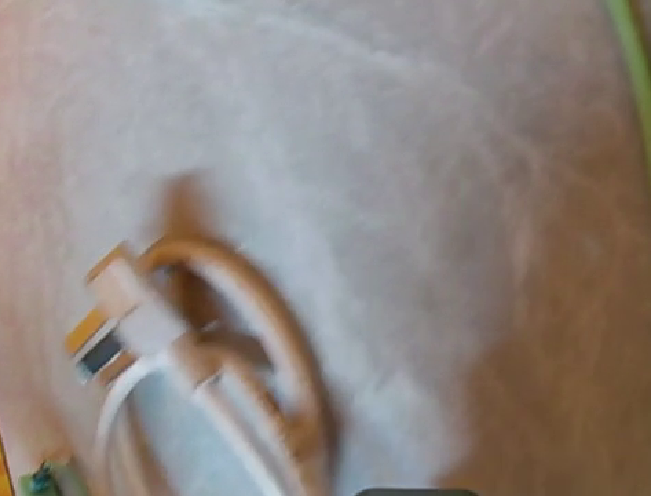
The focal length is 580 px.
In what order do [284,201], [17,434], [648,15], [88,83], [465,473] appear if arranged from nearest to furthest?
[648,15], [465,473], [284,201], [88,83], [17,434]

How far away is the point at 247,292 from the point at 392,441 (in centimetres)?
5.5

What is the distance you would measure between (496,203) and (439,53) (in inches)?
1.30

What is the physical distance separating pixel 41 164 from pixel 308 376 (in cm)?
22.2

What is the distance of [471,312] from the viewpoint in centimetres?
10.9

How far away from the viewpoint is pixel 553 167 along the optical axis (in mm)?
96

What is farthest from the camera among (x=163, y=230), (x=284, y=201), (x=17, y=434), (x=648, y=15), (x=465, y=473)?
(x=17, y=434)

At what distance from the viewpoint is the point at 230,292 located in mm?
157

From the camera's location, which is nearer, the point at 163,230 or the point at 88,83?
the point at 163,230

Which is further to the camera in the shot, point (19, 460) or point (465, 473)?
point (19, 460)

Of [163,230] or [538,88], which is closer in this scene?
[538,88]

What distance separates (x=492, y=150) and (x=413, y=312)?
37 millimetres

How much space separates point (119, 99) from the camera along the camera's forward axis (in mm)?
211

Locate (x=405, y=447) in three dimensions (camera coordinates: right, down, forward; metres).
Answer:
(0.017, 0.044, 0.123)

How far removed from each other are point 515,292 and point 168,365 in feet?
0.322

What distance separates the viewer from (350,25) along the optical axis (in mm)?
127

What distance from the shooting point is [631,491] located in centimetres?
8.7

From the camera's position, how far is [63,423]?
0.292 metres

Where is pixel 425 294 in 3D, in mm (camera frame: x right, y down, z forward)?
(20, 9, 117)

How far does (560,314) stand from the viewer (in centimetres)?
9.6

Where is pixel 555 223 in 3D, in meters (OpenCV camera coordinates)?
(0.040, -0.004, 0.096)

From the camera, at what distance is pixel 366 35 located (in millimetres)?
124

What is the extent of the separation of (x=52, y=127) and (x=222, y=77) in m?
0.158
